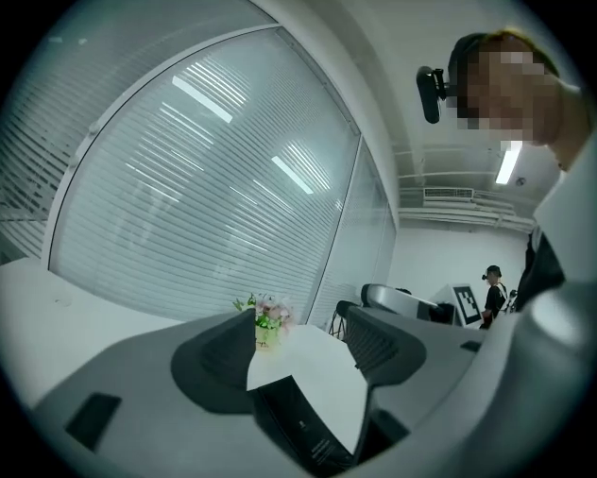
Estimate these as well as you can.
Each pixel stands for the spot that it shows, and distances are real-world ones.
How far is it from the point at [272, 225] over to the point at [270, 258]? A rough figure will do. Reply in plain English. Approximately 14 cm.
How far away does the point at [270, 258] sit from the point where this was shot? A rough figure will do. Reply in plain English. Close to 59 cm.
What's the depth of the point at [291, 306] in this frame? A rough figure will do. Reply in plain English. 40 cm, roughly.
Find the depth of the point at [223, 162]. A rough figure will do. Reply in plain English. Depth: 41 cm.
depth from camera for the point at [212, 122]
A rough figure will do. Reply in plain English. Around 35 cm.
